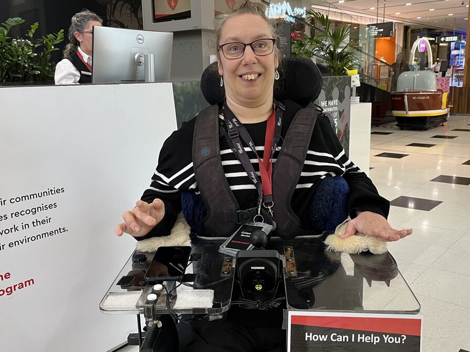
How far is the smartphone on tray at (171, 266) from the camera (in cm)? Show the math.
Endpoints: (146, 279), (191, 247)
Physical size ≈ 12.8 cm
Size in pixels = sqrt((191 - 146)^2 + (279 - 247)^2) = 55 px
Focal length ≈ 430 px
Depth = focal length * physical size / size in pixels = 430 * 12.8 / 55 = 100.1 cm
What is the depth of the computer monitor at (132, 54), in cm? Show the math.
Endpoints: (91, 55), (171, 55)
Physical size ≈ 39.1 cm
Size in pixels = 171 - 91 = 80 px
Depth = focal length * physical size / size in pixels = 430 * 39.1 / 80 = 210.2 cm
